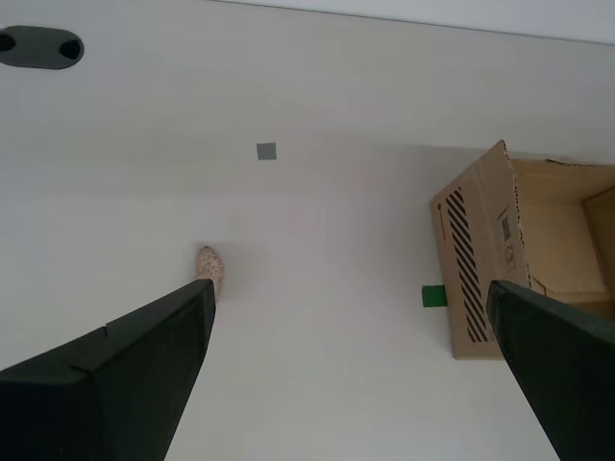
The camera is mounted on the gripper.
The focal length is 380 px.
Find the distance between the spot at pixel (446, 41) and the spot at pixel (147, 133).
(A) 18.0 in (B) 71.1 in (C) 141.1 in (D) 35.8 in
A

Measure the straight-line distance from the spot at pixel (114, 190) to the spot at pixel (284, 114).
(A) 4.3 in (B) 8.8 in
B

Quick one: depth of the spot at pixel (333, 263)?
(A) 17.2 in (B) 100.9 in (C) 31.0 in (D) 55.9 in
A

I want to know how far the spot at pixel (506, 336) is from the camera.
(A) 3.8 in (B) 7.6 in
A

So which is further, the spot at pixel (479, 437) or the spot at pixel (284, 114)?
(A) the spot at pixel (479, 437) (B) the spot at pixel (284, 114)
B

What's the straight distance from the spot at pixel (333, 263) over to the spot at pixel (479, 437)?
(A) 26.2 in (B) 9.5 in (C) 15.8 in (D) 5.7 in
B

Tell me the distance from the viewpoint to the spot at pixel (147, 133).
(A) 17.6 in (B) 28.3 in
A

